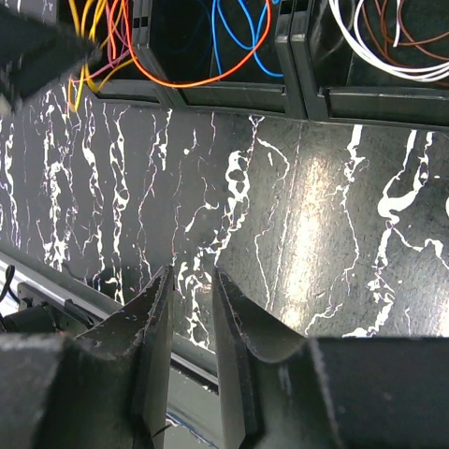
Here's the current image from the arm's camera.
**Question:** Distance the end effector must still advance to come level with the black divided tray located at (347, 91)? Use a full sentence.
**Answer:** Ignoring sideways offset, the black divided tray located at (347, 91) is ahead of the fingertips along the gripper's axis by 11.9 cm.

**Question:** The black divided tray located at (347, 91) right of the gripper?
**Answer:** yes

